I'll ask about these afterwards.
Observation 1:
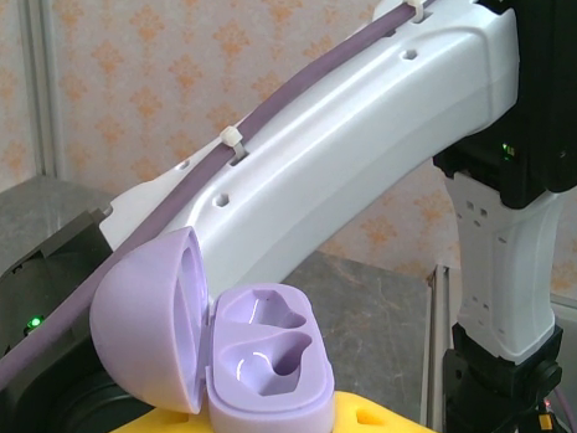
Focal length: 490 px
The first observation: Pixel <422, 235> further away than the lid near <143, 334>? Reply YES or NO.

YES

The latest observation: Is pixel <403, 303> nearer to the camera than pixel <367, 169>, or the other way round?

Pixel <367, 169>

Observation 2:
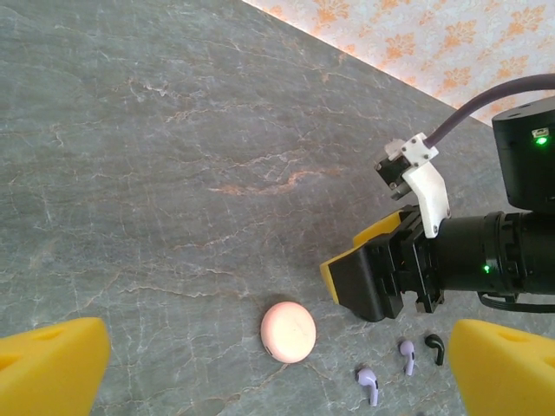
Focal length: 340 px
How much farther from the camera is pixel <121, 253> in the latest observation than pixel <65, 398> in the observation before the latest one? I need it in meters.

0.112 m

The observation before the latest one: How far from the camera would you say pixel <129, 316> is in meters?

0.068 m

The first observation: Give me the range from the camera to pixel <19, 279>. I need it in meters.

0.186 m

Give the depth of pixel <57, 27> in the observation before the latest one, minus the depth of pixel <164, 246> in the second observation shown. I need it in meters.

0.523 m

